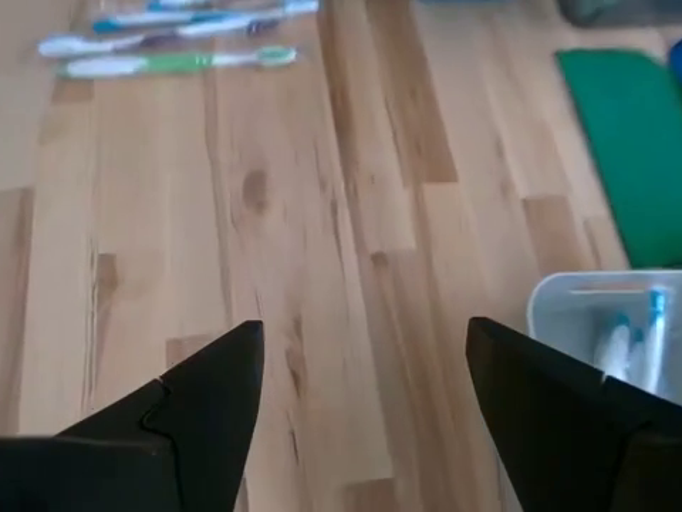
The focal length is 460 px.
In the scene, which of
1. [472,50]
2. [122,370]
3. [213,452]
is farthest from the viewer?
[472,50]

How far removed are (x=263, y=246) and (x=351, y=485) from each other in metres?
0.16

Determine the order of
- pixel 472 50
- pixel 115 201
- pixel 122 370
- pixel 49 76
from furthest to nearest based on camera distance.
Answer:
pixel 472 50, pixel 49 76, pixel 115 201, pixel 122 370

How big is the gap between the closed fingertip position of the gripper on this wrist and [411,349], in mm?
207

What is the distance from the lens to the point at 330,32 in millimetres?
391

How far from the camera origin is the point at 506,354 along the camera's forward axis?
0.09 metres

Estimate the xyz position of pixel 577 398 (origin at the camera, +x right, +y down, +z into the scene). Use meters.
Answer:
(0.035, 0.021, 0.068)

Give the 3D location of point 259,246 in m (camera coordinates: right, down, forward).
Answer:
(-0.057, -0.006, 0.322)

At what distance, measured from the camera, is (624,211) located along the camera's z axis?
0.36 meters

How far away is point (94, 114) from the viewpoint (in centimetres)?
34.5

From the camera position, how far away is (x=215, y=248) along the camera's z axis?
12.54 inches

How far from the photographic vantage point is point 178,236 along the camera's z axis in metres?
0.32

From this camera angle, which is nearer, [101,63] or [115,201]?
[115,201]

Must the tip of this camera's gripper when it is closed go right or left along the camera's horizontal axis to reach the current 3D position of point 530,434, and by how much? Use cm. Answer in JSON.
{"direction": "right", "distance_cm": 2.5}

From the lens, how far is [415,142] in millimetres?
361

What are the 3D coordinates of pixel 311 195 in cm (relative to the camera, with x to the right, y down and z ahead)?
(-2.2, -4.4, 33.8)

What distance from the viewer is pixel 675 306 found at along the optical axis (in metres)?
0.28

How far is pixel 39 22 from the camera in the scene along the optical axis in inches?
14.51

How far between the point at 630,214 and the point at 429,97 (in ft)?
0.59

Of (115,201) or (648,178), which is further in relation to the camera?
(648,178)

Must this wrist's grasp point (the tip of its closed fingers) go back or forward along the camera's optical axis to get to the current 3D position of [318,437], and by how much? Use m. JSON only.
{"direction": "forward", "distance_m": 0.175}

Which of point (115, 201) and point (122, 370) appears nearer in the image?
point (122, 370)

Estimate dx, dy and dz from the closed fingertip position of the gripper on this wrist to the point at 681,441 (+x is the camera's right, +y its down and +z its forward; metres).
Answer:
(0.030, 0.002, -0.058)

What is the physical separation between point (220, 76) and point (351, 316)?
220 millimetres

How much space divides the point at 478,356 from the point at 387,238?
0.23 m

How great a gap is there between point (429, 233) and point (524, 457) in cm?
26.2

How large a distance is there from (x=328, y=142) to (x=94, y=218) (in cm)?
17.9
